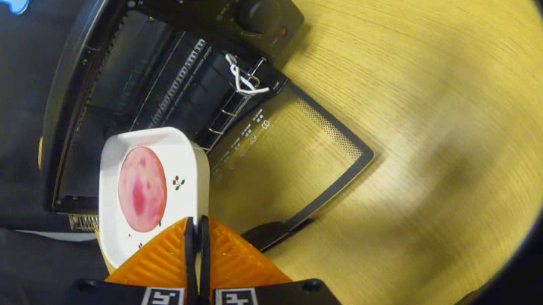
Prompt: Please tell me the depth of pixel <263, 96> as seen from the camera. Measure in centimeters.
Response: I'd say 21 centimeters.

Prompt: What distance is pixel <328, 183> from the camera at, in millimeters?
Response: Somewhere near 216 millimeters.

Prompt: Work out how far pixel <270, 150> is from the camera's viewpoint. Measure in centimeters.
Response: 25 centimeters.

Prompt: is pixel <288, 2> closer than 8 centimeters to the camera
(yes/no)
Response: No

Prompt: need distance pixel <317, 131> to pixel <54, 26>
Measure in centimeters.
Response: Estimated: 62 centimeters.

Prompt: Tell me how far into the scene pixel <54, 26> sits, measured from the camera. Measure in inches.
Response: Approximately 12 inches.

